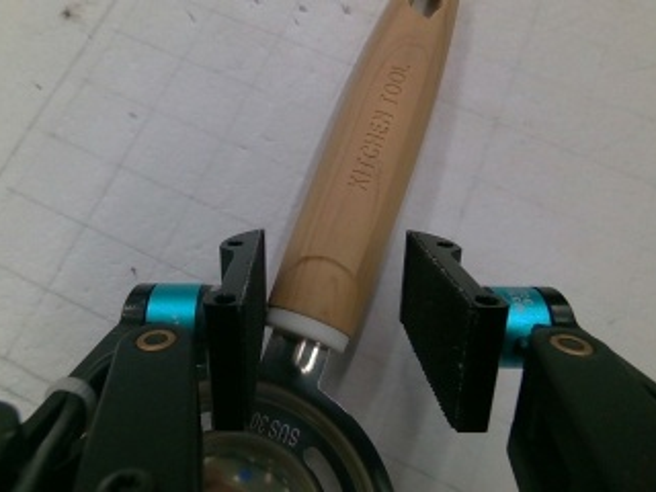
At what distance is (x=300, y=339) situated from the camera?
0.283 ft

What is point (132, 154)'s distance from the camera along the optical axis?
0.396ft

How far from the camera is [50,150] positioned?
119 mm

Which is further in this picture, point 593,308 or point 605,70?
point 605,70

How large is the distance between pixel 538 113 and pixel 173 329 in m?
0.120

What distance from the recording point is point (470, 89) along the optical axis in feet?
0.444

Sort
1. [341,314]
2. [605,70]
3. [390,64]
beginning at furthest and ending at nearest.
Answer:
[605,70], [390,64], [341,314]

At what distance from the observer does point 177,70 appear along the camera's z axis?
0.424 ft

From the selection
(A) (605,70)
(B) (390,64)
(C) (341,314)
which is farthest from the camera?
(A) (605,70)

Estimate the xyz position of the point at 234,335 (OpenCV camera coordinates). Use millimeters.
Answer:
(-15, 14, 68)

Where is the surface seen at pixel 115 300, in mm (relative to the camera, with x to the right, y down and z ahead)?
(-54, 14, 109)

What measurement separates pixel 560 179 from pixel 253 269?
0.315 feet

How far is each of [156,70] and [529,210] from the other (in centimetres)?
11.5

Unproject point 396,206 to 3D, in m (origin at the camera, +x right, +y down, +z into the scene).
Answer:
(0.016, -0.010, 0.109)

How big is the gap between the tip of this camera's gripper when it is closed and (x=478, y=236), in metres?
0.041

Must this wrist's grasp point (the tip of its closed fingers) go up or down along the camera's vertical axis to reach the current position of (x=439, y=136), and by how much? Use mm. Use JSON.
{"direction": "up", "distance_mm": 38}

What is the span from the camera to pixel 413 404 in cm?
10.9

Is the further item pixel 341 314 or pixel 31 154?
pixel 31 154

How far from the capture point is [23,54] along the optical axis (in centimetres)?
12.7

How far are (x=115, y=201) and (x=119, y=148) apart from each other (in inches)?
0.64

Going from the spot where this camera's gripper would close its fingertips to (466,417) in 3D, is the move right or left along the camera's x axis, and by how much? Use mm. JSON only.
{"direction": "right", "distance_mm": 22}

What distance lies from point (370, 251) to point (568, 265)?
58 millimetres

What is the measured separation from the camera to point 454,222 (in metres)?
0.123

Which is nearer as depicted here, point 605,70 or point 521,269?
point 521,269

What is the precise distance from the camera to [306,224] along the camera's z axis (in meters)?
0.102

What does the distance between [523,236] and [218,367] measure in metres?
0.091

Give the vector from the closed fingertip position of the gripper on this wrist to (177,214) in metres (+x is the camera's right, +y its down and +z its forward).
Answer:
(-0.042, -0.015, 0.004)
